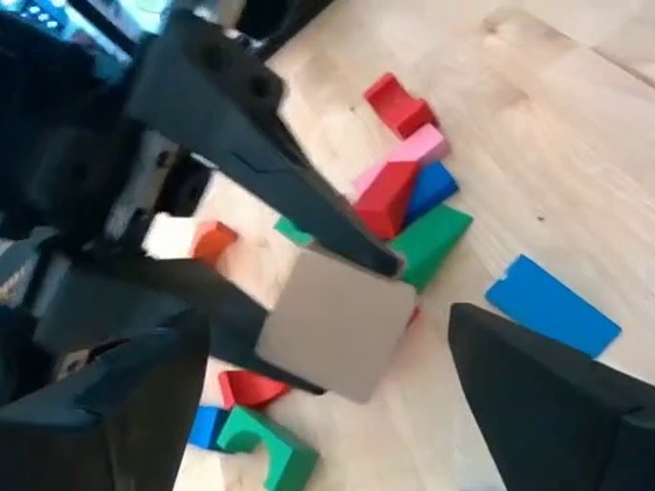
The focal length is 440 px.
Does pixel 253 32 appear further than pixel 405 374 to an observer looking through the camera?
No

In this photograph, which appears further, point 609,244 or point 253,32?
point 609,244

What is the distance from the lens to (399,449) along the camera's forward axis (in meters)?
0.264

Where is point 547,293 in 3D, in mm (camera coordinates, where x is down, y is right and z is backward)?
(26, 117, -245)

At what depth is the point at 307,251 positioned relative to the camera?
0.338ft

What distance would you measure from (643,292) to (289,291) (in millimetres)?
216

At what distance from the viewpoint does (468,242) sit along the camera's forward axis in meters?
0.300

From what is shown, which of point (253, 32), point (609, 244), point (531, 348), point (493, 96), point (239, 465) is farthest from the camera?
point (493, 96)

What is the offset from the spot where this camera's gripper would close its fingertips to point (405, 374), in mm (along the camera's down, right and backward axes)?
(61, 47, -173)

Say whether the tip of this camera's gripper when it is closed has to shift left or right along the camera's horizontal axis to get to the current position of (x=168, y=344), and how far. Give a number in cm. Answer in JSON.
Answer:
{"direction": "left", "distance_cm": 3.1}

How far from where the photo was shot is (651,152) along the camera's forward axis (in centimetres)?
26.6

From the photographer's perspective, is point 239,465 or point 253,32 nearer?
point 253,32

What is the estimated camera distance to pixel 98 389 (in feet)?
0.205

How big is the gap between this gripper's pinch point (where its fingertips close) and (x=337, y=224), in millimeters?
25

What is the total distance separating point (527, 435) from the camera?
0.082 meters

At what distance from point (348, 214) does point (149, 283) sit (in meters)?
0.060

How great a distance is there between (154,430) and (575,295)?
9.14 inches

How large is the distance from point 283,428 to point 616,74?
32.1cm

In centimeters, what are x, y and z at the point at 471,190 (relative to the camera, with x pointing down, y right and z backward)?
(-3.9, 10.0, -31.7)

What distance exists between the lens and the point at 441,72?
1.260ft

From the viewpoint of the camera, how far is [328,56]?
488 millimetres

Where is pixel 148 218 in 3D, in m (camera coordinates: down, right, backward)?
(-0.009, -0.060, -0.143)

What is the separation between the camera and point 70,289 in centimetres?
11.4

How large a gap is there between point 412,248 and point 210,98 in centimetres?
21.3

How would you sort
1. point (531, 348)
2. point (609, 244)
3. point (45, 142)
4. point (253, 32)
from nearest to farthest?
point (531, 348) → point (45, 142) → point (253, 32) → point (609, 244)

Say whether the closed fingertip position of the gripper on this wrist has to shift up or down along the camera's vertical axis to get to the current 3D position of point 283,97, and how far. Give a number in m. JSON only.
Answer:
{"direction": "up", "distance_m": 0.068}

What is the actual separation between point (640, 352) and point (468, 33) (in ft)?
0.940
